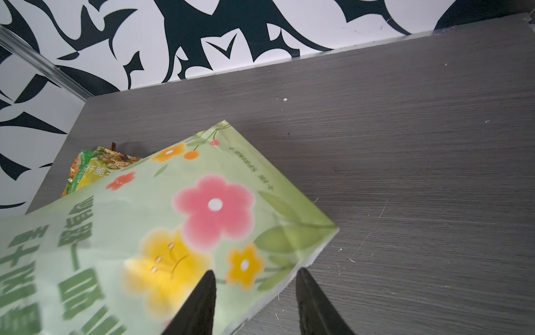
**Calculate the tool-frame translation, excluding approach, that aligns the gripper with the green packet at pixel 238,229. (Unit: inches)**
Left by 0.6 in, down by 1.7 in.

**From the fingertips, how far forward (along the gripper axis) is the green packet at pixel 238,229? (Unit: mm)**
77 mm.

